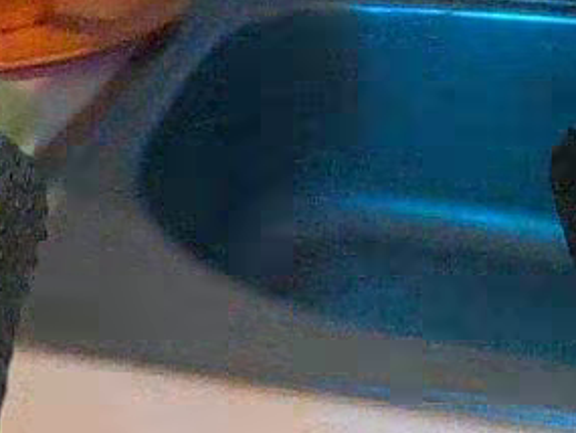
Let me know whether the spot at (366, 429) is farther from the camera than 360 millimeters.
No.

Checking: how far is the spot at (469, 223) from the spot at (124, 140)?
It comes to 31 centimeters.

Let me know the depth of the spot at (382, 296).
Estimated at 53 centimeters.

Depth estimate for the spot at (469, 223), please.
I'd say 59 centimeters.

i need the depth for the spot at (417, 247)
About 57 centimeters.

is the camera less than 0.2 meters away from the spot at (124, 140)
No.

